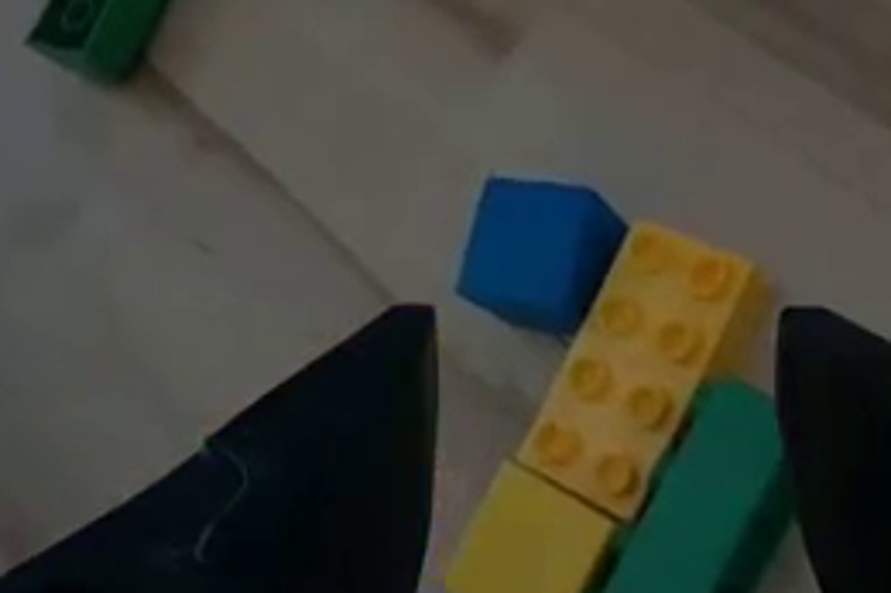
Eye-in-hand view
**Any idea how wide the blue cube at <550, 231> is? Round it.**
3 centimeters

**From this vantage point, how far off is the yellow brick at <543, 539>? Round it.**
23 centimeters

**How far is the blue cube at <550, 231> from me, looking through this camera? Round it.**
26 centimeters

